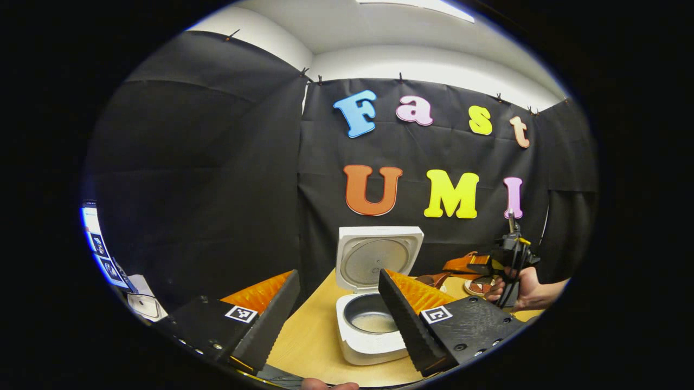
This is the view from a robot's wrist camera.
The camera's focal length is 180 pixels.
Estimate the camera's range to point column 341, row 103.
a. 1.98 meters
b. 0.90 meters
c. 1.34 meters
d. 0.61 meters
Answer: b
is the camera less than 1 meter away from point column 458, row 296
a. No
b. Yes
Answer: b
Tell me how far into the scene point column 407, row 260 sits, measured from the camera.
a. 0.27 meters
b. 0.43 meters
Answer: b
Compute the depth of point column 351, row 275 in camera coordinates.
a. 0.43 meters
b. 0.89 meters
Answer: a
